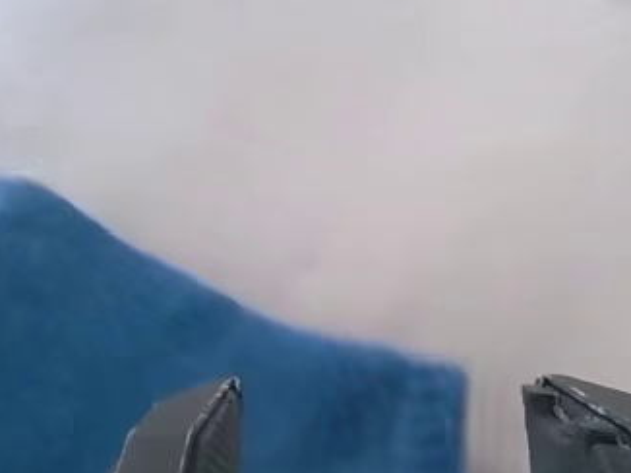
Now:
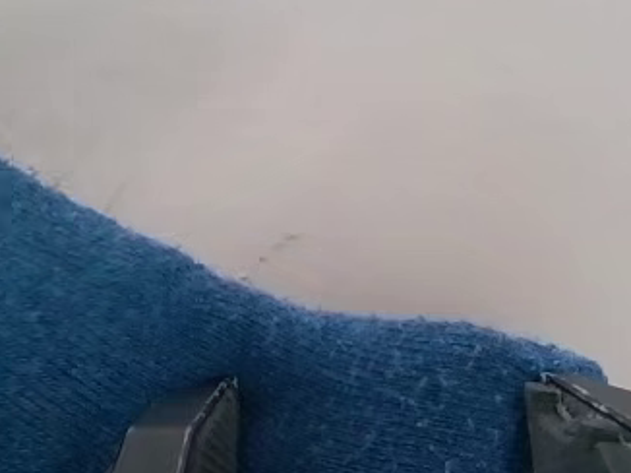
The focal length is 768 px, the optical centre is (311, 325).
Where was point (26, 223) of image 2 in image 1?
[131, 277]
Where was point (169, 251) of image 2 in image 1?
[207, 297]
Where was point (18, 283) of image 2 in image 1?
[125, 312]
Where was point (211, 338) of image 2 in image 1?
[226, 349]
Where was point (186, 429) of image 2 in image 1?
on the gripper
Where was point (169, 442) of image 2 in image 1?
on the gripper
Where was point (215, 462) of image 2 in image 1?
on the gripper
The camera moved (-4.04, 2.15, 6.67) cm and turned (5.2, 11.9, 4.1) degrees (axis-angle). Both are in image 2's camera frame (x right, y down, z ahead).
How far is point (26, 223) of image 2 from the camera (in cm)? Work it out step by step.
In image 1: (131, 277)
Lens distortion: small
Without the rotation = (131, 277) rotated by (-5.2, -11.9, -4.1) degrees = (-49, 366)
Shift in y = 366 - 223 = 143 px
Pixels from centre = 366 - 325 = 41 px
Depth = (focal length · move down - pixels from centre · move ahead) / shift = (768 · 2.15 - 41 · 6.67) / 143 = (1651.2 - 273.47) / 143 = 1377.73 / 143 = 9.6 cm
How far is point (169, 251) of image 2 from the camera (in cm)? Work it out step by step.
In image 1: (207, 297)
Lens distortion: small
Without the rotation = (207, 297) rotated by (-5.2, -11.9, -4.1) degrees = (38, 381)
Shift in x = 38 - 169 = -131 px
Pixels from centre = 38 - 311 = -273 px
Depth = (focal length · move right - pixels from centre · move ahead) / shift = (768 · (-4.04) - (-273) · 6.67) / (-131) = (-3102.72 - (-1820.91)) / (-131) = -1281.81 / (-131) = 9.8 cm
